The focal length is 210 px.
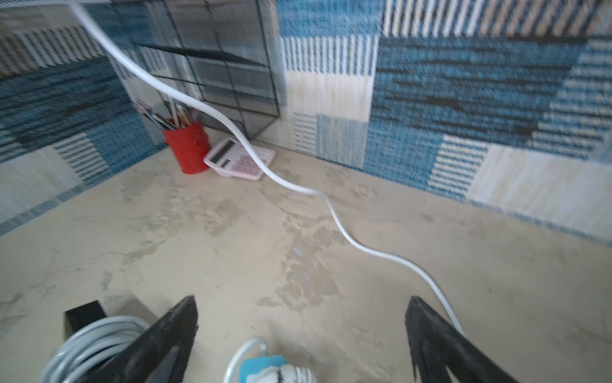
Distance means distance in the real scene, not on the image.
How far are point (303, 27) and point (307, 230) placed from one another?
37.6 centimetres

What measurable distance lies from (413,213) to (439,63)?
0.236 m

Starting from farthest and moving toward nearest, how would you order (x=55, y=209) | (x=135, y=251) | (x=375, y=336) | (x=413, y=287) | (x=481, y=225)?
(x=55, y=209)
(x=135, y=251)
(x=481, y=225)
(x=413, y=287)
(x=375, y=336)

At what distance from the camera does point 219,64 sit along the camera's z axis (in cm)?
59.1

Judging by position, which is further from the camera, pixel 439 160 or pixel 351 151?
pixel 351 151

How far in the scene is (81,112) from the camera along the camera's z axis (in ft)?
1.841

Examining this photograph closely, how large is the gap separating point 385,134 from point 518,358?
0.362 meters

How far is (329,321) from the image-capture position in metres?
0.282

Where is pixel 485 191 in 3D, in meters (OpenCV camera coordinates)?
(0.342, 0.004, 0.401)

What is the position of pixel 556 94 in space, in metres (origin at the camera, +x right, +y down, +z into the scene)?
(0.345, -0.120, 0.292)

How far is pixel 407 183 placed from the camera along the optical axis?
48.2 cm

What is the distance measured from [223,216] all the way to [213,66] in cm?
42.1

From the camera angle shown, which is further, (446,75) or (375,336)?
(446,75)

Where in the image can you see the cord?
[331,205]

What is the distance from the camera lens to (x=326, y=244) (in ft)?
1.214

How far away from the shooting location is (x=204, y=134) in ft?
1.771

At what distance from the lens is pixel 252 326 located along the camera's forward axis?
0.286m

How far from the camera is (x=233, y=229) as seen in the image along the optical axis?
412mm
